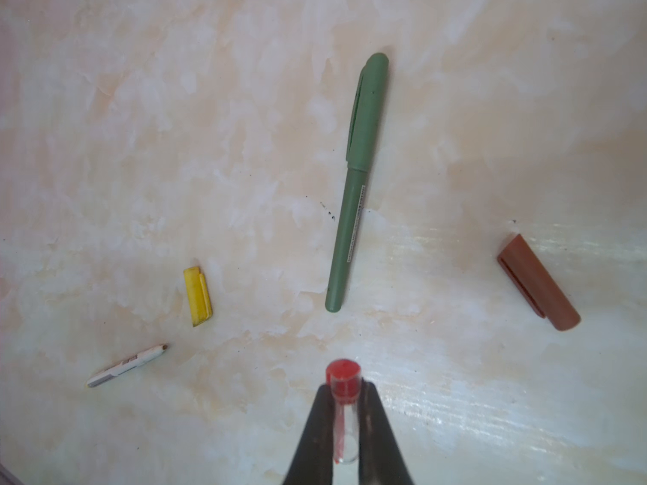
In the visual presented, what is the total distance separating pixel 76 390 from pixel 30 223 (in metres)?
0.194

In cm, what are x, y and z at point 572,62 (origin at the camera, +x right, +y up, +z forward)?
(11.3, 7.6, 12.1)

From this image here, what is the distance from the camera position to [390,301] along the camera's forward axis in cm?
16.5

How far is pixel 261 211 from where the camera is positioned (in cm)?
20.7

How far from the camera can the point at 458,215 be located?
0.480ft

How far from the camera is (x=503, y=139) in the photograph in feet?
0.444

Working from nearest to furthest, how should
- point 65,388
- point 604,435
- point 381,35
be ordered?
point 604,435 < point 381,35 < point 65,388

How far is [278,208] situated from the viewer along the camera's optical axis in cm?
20.0

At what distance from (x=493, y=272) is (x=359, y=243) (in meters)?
0.073

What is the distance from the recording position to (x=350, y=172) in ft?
0.546

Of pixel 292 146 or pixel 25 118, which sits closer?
pixel 292 146

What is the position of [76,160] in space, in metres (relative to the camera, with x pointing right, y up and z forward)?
(-0.257, 0.080, 0.319)

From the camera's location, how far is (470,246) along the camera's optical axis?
14.4 centimetres

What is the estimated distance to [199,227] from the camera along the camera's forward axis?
0.236 meters

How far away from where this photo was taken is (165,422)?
26.4 centimetres

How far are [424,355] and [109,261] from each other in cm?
30.1

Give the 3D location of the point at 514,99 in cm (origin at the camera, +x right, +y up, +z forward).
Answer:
(9.3, 6.5, 13.2)

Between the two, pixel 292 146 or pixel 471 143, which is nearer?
pixel 471 143

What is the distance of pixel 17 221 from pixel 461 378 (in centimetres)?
51.9

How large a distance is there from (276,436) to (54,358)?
1.018 ft

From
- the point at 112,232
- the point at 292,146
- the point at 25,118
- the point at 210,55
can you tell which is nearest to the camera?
the point at 292,146

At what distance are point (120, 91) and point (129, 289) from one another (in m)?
0.172

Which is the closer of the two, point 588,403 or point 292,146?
point 588,403
